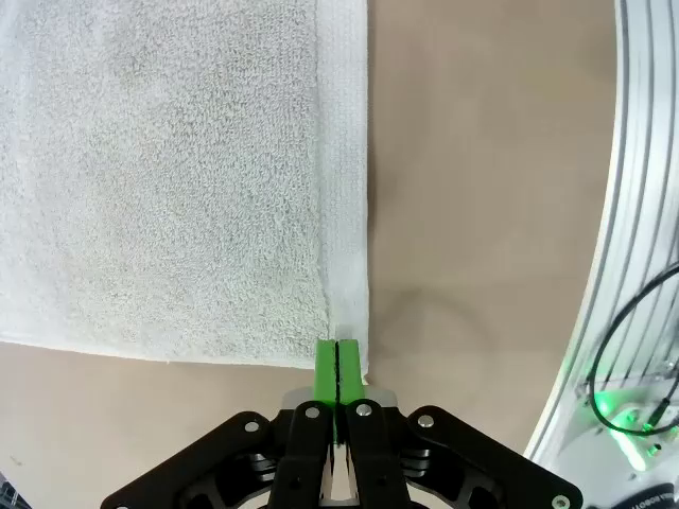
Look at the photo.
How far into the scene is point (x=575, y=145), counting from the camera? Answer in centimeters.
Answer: Seen from the camera, point (x=575, y=145) lies at a depth of 12.4 cm.
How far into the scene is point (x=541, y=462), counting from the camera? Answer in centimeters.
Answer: Seen from the camera, point (x=541, y=462) lies at a depth of 39.8 cm.
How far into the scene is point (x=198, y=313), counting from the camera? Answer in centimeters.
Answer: Seen from the camera, point (x=198, y=313) lies at a depth of 16.8 cm.
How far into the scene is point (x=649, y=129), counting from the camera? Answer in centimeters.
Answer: Seen from the camera, point (x=649, y=129) lies at a depth of 23.4 cm.
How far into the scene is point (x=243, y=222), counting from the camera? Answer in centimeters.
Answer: Seen from the camera, point (x=243, y=222) lies at a depth of 14.8 cm.
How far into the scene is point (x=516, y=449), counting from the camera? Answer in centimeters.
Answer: Seen from the camera, point (x=516, y=449) lies at a depth of 19.4 cm.
